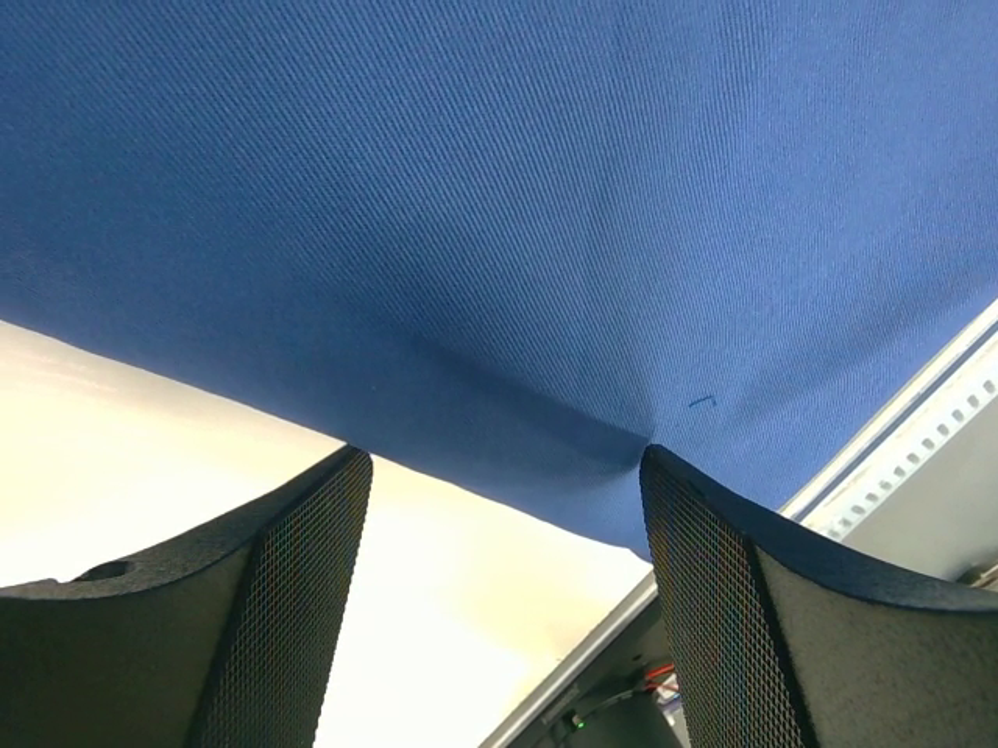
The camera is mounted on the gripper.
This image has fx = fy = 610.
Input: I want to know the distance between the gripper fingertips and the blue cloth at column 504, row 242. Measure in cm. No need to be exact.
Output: 6 cm
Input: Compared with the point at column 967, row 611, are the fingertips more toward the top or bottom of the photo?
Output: top
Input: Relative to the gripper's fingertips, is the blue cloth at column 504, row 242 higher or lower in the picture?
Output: higher
